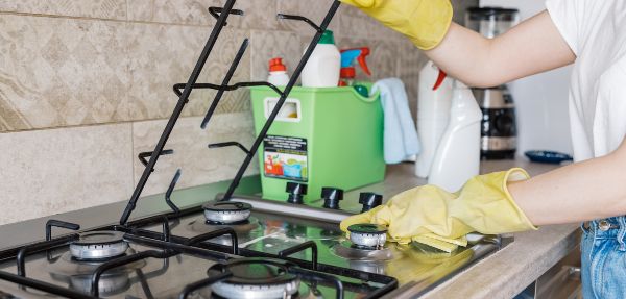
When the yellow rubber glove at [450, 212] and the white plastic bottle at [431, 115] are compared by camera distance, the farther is the white plastic bottle.
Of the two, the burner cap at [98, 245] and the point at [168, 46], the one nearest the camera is the burner cap at [98, 245].
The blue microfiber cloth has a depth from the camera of 2.03m.
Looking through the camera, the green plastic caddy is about 1.87m away.
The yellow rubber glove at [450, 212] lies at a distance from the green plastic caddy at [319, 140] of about 0.35m.
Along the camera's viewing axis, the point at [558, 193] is 1.49m out.
